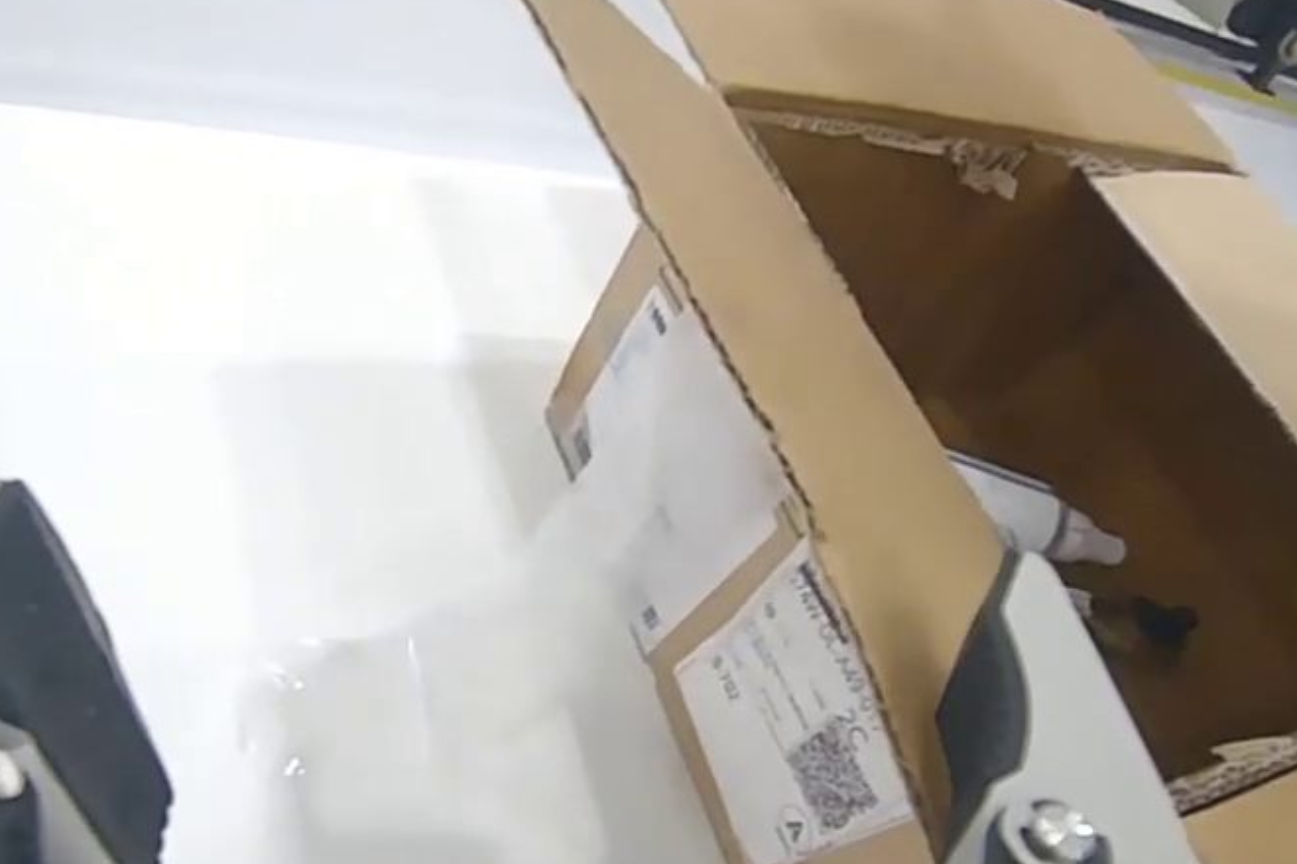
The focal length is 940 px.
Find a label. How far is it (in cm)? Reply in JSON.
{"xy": [778, 693], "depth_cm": 29.0}
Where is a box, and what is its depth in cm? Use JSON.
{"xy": [927, 203], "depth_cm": 37.4}
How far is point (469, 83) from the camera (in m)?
1.742
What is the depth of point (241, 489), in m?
0.346
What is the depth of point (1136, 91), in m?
0.418
